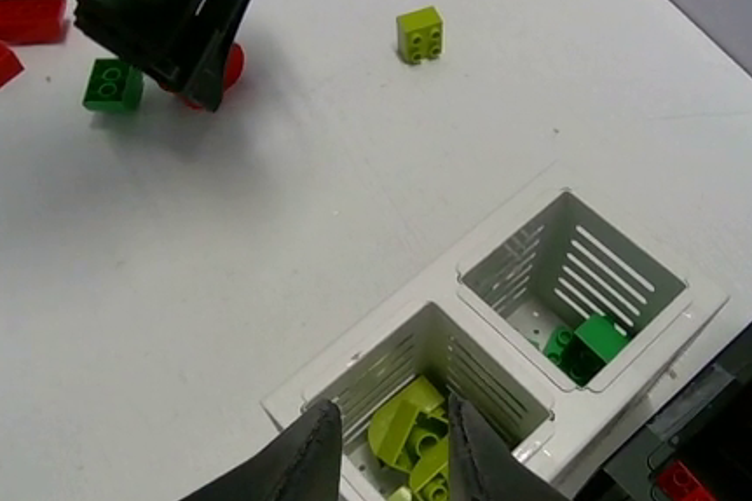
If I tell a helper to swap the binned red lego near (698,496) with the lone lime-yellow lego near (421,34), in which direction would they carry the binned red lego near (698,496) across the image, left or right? left
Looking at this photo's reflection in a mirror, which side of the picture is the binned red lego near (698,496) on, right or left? left
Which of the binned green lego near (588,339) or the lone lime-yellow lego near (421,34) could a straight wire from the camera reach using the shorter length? the binned green lego
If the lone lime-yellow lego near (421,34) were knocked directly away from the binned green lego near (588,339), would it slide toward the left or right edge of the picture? left
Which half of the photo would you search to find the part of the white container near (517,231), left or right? right
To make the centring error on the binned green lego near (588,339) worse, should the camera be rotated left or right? left
